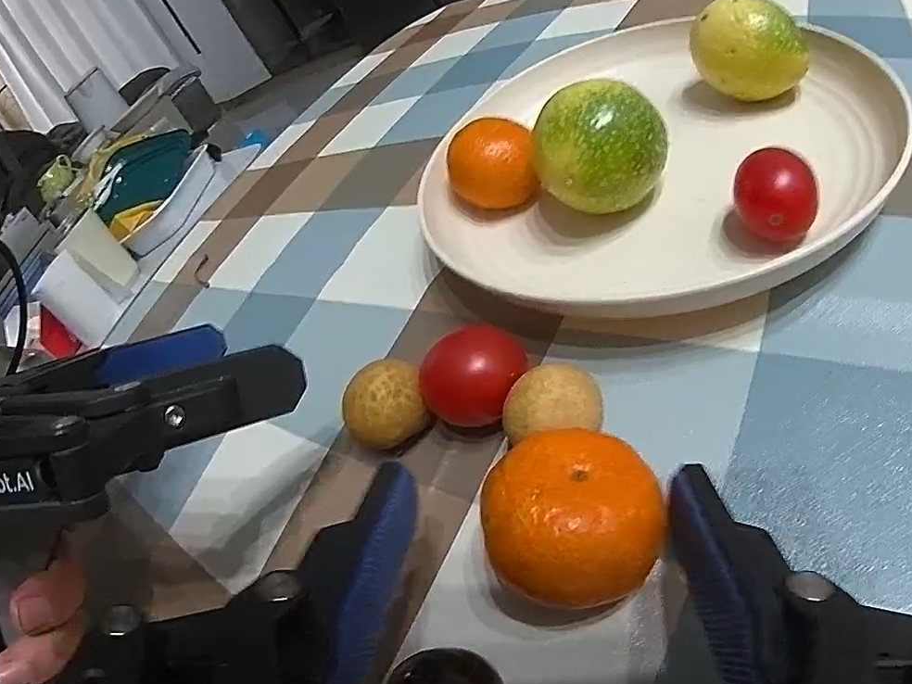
Prompt: closer to camera: the orange at <571, 505> or the green-yellow fruit at <752, 53>? Answer in a sentence.
Response: That would be the orange.

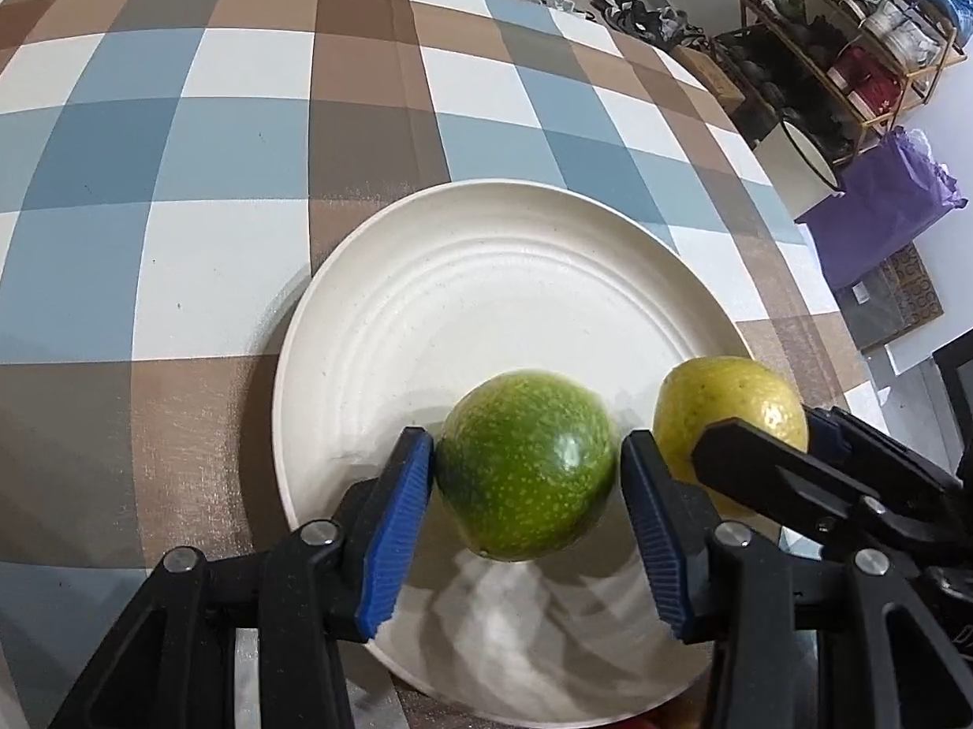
Prompt: closer to camera: the plate at <469, 281> or the speckled green fruit at <526, 448>? Answer in a sentence.
Response: That would be the speckled green fruit.

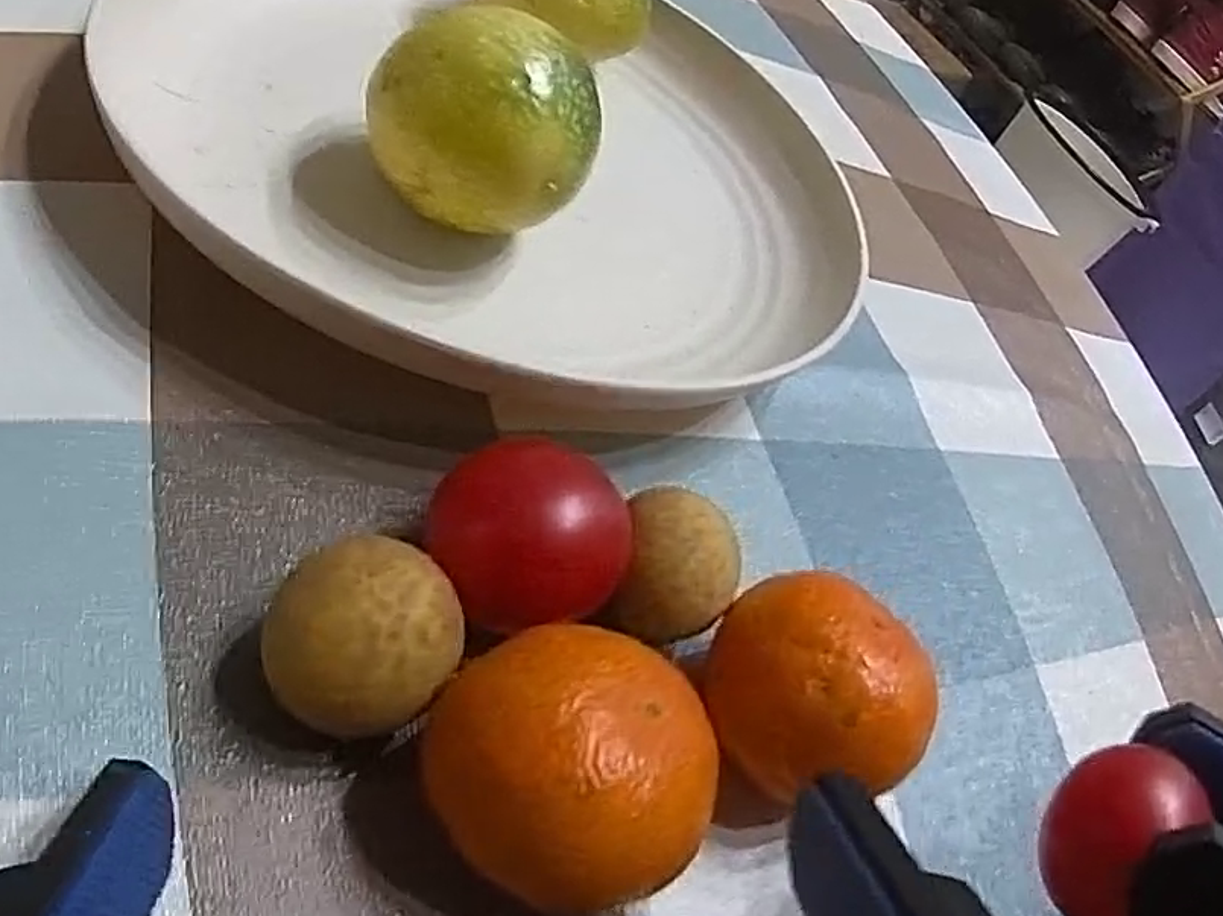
Prompt: closer to camera: the plate at <702, 262> or the tomato at <1115, 804>? Answer in a sentence.
Response: That would be the tomato.

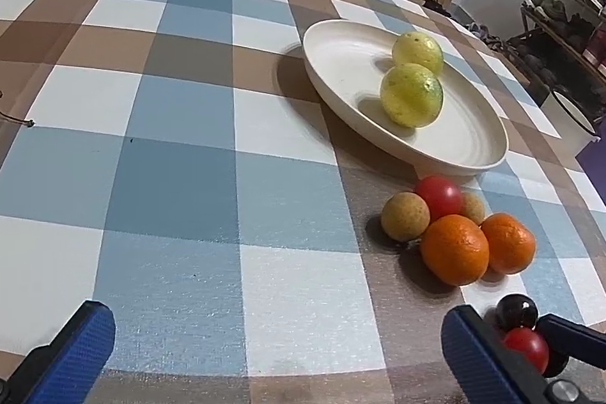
Prompt: closer to camera: the plate at <350, 61> or the tomato at <524, 340>? Answer in a sentence.
Response: That would be the tomato.

